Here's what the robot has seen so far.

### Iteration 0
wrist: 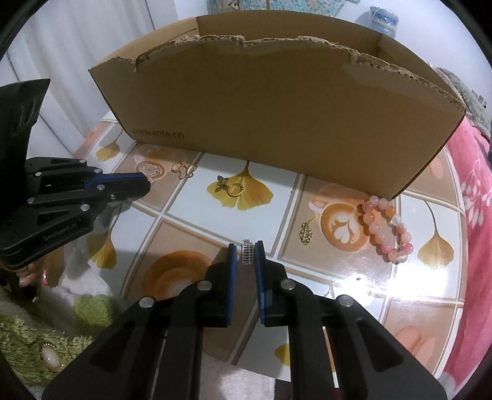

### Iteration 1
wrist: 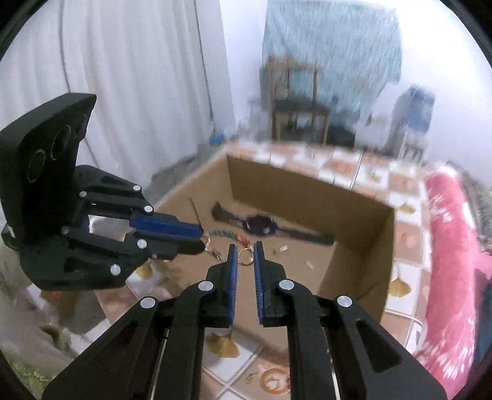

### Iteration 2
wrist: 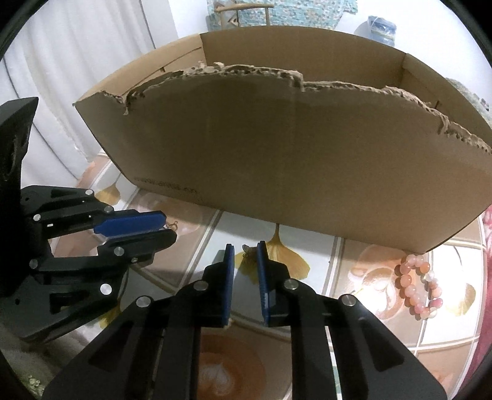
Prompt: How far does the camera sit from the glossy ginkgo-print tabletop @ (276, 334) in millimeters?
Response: It's roughly 97 mm from the lens.

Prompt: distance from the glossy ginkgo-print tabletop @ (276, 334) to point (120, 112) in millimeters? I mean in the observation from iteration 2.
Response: ~160 mm

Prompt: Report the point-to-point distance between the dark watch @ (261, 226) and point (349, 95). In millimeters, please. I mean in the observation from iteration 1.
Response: Close to 1676 mm.

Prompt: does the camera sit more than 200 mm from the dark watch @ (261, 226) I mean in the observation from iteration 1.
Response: yep

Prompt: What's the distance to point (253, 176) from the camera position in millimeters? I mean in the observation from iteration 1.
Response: Somewhere near 334 mm.

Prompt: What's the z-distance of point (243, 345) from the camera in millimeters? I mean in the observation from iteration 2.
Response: About 95 mm from the camera.

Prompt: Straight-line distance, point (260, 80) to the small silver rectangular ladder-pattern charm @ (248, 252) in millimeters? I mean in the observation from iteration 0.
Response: About 109 mm.

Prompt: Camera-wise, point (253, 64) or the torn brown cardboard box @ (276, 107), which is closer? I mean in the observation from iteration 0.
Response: Point (253, 64) is the nearer one.

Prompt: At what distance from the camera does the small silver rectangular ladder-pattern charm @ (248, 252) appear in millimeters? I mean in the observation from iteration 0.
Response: 127 mm or so.

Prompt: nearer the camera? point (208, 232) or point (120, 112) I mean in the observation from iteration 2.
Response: Point (120, 112) is nearer the lens.

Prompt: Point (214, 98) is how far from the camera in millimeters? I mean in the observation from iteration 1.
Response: The camera is 1531 mm from point (214, 98).

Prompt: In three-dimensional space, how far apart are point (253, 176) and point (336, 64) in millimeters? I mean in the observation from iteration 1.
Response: roughly 1649 mm

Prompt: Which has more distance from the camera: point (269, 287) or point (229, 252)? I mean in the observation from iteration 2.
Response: That's point (229, 252).

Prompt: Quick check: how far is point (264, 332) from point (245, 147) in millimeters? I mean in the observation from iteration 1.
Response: Approximately 526 mm.

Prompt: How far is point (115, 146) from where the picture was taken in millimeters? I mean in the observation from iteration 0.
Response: I'd estimate 202 mm.

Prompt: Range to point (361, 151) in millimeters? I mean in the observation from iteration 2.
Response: The depth is 60 mm.

